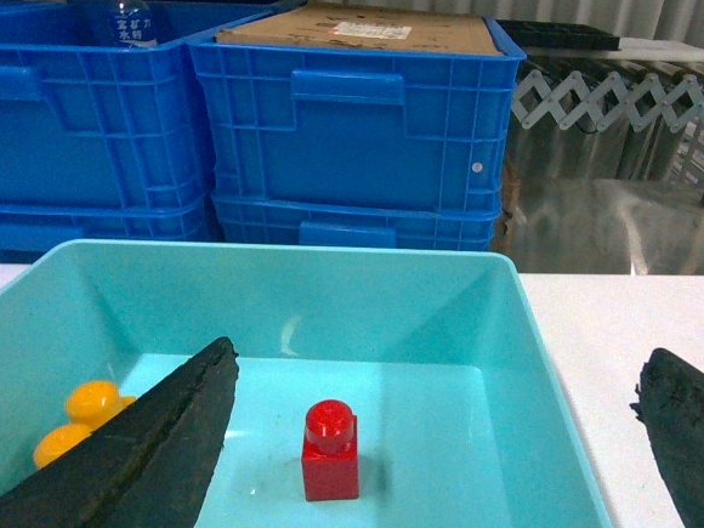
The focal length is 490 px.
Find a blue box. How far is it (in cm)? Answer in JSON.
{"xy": [423, 339], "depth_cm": 37.6}
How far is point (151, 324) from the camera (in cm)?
37.3
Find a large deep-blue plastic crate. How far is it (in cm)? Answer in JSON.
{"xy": [325, 126], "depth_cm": 48.0}
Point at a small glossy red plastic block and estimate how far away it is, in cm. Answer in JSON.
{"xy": [330, 446], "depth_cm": 26.8}
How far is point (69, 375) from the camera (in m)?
0.336
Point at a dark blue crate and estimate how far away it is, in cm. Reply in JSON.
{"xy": [247, 219], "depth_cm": 53.5}
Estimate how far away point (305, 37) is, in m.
0.554
